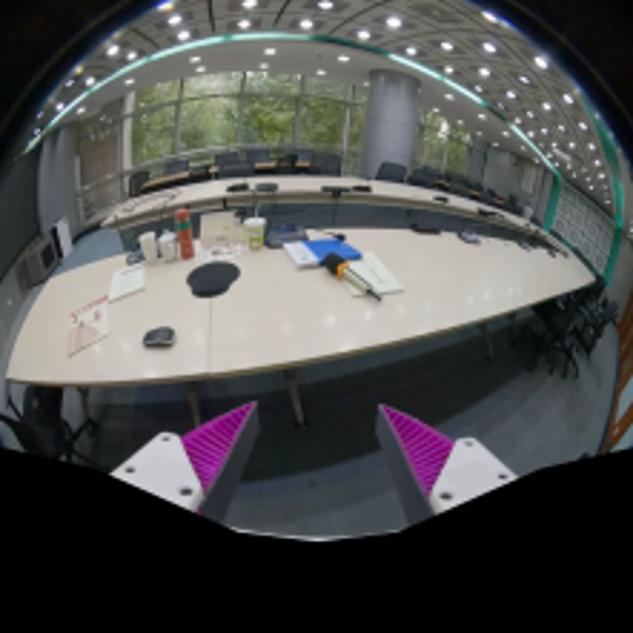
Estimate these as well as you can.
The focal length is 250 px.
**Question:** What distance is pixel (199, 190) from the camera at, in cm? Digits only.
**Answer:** 209.8

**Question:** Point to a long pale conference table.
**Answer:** (313, 325)

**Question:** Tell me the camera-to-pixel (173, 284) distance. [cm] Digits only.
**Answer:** 82.9

